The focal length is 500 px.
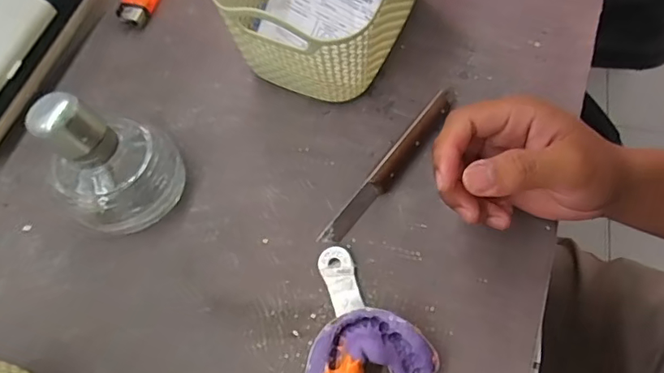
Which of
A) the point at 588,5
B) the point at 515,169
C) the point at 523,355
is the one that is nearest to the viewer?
the point at 515,169

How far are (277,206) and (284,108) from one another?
81 millimetres

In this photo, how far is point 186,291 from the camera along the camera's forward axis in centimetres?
33.3

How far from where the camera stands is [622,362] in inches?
18.21

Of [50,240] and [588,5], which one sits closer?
[50,240]

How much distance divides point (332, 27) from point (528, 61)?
0.159 meters

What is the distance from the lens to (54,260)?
0.350m

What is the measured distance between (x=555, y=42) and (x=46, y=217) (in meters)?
0.401

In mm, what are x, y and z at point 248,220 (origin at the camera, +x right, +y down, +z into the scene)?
(-55, 23, 348)

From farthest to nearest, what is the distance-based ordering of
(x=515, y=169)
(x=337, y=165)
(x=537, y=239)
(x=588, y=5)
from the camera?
(x=588, y=5), (x=337, y=165), (x=537, y=239), (x=515, y=169)

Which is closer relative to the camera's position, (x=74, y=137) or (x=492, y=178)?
(x=492, y=178)

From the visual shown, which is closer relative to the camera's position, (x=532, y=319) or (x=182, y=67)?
(x=532, y=319)

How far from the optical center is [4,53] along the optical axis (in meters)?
0.367

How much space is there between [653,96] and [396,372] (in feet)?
4.334

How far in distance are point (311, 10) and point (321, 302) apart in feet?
0.719

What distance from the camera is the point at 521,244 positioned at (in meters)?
0.324

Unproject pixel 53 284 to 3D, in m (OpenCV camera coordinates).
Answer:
(-0.174, 0.061, 0.343)

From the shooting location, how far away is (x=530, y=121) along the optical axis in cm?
27.2

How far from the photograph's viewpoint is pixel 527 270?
316mm

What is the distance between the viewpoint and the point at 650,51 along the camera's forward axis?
2.800ft

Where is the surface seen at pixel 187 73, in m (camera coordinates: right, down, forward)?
(-0.113, -0.090, 0.409)

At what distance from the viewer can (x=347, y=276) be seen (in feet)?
1.057

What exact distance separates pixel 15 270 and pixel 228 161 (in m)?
0.147
